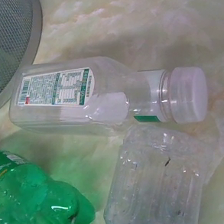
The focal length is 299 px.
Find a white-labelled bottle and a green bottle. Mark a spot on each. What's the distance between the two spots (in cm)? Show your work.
White-labelled bottle: at (101, 98), depth ≈ 21.9 cm
Green bottle: at (28, 205), depth ≈ 21.6 cm
Gap in the image plane ≈ 9.4 cm
Depth gap = 21.9 - 21.6 = 0.3 cm
Total distance = sqrt(gap in the image plane^2 + depth gap^2) = sqrt(9.4^2 + 0.3^2) = 9.4 cm
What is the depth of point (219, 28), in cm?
25.2
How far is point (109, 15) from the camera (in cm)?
31.7
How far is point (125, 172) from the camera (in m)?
0.241
